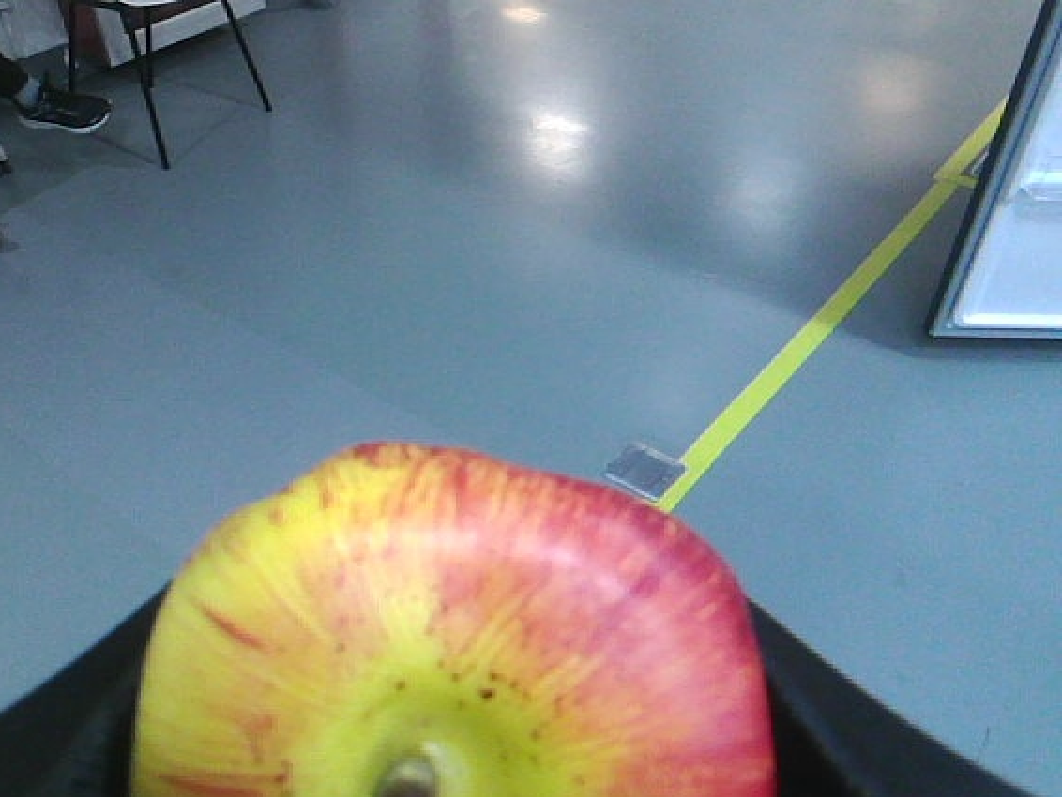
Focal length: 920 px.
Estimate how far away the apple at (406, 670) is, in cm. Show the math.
Real span ≈ 5.9 cm
Edges: (145, 670), (762, 670)
Span in pixels = 762 - 145 = 617 px
Distance from the camera = focal length * real span / span in pixels = 920 * 5.9 / 617 = 8.8 cm
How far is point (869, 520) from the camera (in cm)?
164.0
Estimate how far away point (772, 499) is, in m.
1.68
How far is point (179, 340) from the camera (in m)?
2.13
